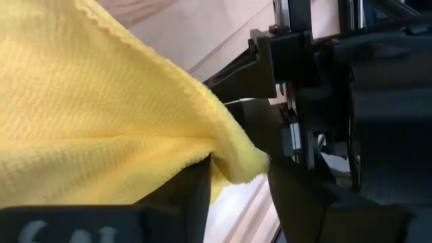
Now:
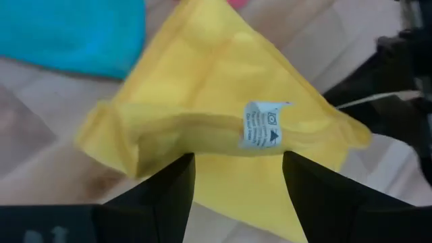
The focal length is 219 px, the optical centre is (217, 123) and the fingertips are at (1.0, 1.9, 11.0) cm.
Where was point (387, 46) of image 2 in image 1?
[255, 41]
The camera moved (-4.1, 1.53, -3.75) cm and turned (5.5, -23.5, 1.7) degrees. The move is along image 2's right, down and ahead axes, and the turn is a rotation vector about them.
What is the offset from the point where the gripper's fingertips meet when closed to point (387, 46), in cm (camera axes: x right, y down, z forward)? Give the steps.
In image 1: (255, 41)
Lens distortion: small, but the point shifts too little to triangulate reliably
Depth ≈ 14.3 cm
Right of the camera = (x - centre x) * depth / focal length = (387 - 217) * 14.3 / 219 = 11.1 cm
Down from the camera = (y - centre y) * depth / focal length = (46 - 123) * 14.3 / 219 = -5.0 cm
From the fingertips = (right, down, depth) - fingertips = (11.1, -5.0, 14.3) - (1.0, 1.9, 11.0) = (10.1, -6.9, 3.3) cm
Is that point where the fingertips would close? no
